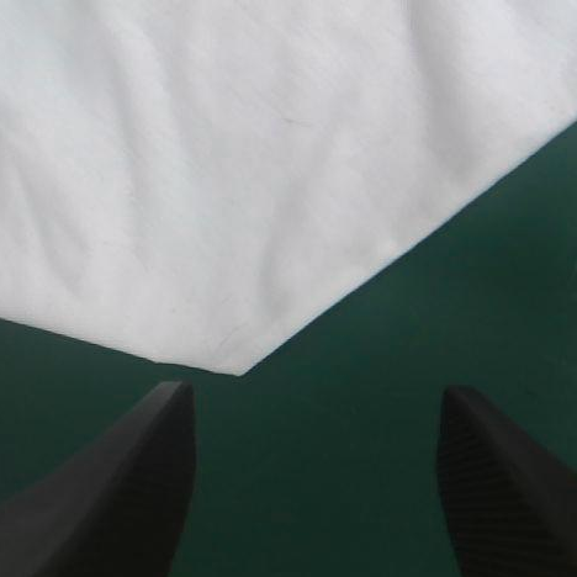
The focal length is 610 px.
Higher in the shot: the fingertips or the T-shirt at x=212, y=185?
the T-shirt at x=212, y=185
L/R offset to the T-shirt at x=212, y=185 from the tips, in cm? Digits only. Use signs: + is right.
-3.6
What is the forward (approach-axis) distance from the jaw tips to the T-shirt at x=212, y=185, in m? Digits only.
0.109
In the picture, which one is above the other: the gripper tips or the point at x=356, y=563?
the gripper tips
